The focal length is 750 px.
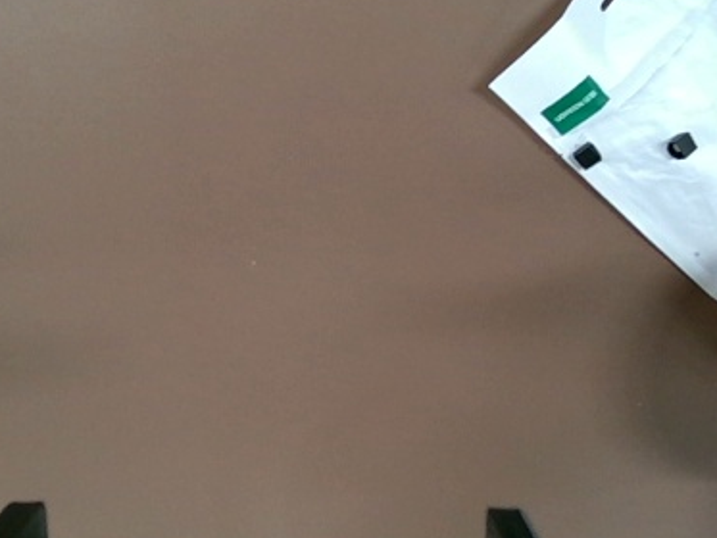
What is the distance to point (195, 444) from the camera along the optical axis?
585 mm

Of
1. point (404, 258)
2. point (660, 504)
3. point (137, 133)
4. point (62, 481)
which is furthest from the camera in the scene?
point (660, 504)

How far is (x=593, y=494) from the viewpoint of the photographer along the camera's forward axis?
0.62 meters

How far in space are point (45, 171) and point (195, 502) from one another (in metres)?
0.29

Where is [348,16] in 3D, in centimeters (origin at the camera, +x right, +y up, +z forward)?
(-0.7, 16.9, 49.4)

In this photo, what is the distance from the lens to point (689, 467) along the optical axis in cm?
61.8

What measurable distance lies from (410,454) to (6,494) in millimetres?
328

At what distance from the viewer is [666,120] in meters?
0.52

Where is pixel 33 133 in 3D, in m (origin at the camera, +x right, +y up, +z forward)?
(-0.226, 0.094, 0.503)

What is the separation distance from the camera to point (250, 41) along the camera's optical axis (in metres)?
0.49

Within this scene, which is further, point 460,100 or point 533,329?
point 533,329

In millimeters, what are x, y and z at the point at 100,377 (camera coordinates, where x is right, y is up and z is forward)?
(-198, -83, 563)

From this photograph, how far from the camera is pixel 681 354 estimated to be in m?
0.59

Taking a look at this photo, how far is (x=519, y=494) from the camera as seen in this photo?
61.6cm

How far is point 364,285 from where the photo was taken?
21.74 inches

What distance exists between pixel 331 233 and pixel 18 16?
25.8cm

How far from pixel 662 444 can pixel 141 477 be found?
41.9 cm

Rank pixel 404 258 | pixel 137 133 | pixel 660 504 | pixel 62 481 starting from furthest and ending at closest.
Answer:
pixel 660 504 → pixel 62 481 → pixel 404 258 → pixel 137 133

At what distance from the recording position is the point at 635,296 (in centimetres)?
56.8

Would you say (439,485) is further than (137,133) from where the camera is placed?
Yes

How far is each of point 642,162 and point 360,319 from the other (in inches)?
9.08

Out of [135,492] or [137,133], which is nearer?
[137,133]

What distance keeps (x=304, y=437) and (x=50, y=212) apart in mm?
257
